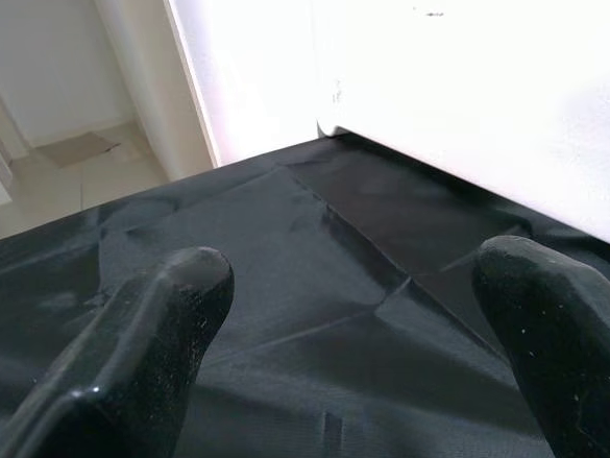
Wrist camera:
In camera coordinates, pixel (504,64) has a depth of 11.7 in.
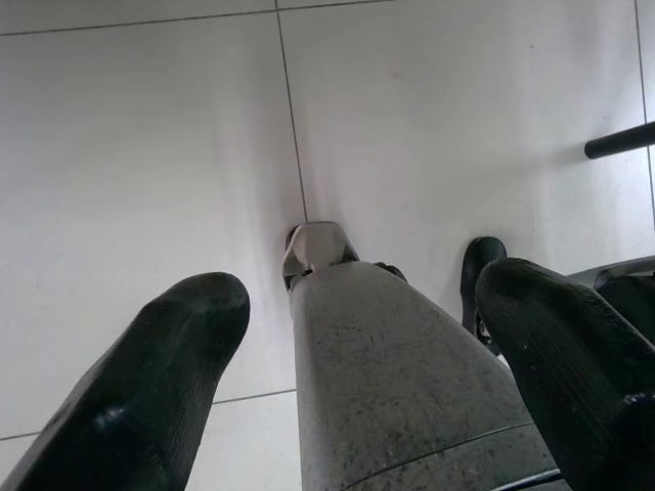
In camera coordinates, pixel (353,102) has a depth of 24.5 in.
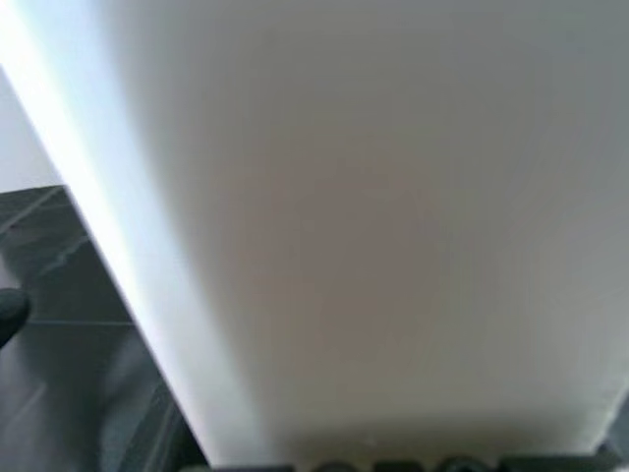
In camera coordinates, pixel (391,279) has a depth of 2.1 in.
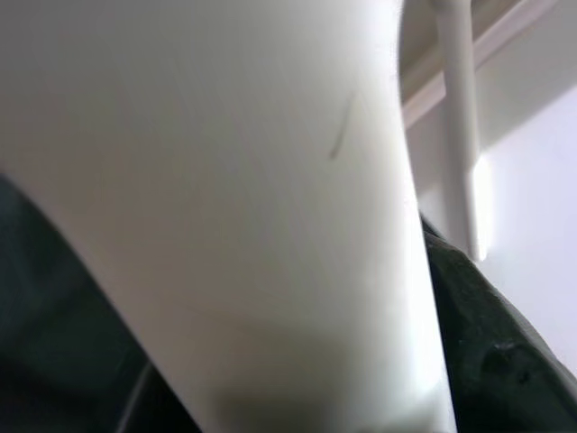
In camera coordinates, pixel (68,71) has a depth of 1.6 in.
